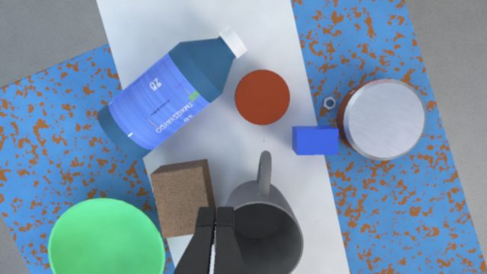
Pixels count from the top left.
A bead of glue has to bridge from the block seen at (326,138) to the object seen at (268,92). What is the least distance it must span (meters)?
0.019 m
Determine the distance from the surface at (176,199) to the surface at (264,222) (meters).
0.110 m
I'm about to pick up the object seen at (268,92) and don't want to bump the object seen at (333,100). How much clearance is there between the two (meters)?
0.040 m
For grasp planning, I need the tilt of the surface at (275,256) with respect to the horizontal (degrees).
87°
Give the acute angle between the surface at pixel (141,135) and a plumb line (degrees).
59°
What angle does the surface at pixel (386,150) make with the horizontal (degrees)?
0°
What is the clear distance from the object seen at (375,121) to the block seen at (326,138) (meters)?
0.007 m
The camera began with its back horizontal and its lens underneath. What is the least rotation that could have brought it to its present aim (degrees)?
8°
